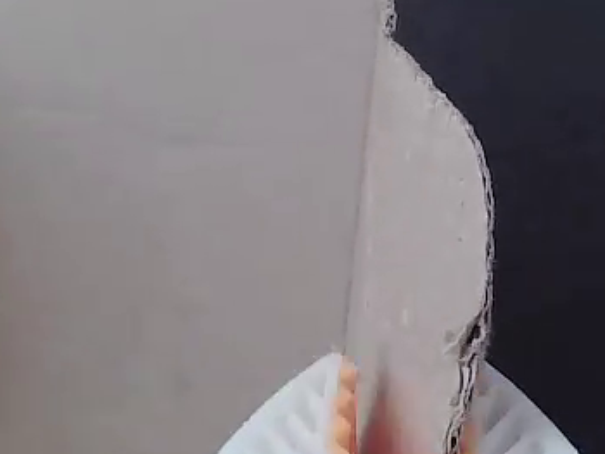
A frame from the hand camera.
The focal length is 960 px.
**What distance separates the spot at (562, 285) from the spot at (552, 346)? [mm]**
Approximately 18 mm

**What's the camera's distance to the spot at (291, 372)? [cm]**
Approximately 18.4 cm

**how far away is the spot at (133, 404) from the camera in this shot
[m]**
Approximately 0.200 m

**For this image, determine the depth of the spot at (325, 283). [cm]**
Approximately 18.1 cm

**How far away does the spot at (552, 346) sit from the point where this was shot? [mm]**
Approximately 262 mm

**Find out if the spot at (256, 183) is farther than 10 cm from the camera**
Yes

